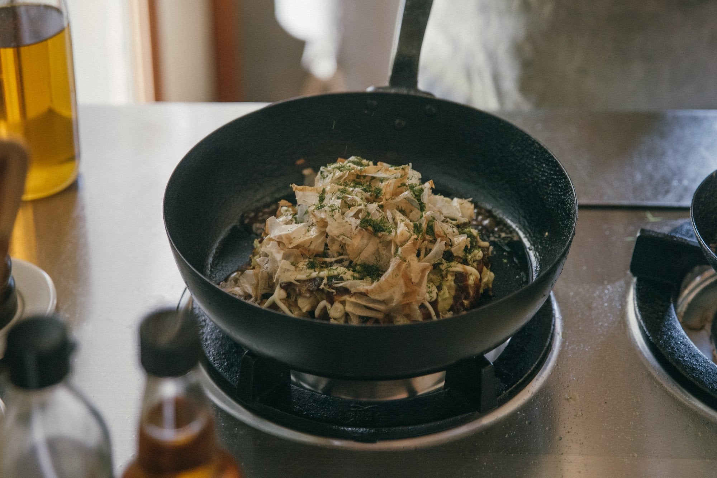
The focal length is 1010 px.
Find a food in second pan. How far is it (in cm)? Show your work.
Location: (366, 249)
Opposite edges: (220, 285), (489, 245)
Span in pixels = √((489 - 220)² + (285 - 245)²) = 272 px
Physical span ≈ 16.7 cm
Depth = focal length · physical span / span in pixels = 1010 · 16.7 / 272 = 62.0 cm
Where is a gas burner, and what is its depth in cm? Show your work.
Location: (378, 399)
Opposite edges: (211, 396), (541, 382)
Span in pixels = √((541 - 211)² + (396 - 382)²) = 330 px
Physical span ≈ 19.5 cm
Depth = focal length · physical span / span in pixels = 1010 · 19.5 / 330 = 59.7 cm
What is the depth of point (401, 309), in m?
0.59
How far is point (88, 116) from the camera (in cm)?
89.9
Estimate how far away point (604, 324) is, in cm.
67.8
